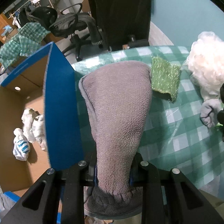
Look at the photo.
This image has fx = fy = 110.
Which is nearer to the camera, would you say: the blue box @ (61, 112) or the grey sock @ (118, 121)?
Looks like the grey sock.
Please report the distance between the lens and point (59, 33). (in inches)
It's roughly 30.1 in from the lens.
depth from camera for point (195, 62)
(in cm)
The depth is 14.6 cm.
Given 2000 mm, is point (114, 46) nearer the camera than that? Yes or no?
yes
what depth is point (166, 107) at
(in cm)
Roughly 20.8 cm from the viewpoint.
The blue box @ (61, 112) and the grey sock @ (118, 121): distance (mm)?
Looks like 125 mm.
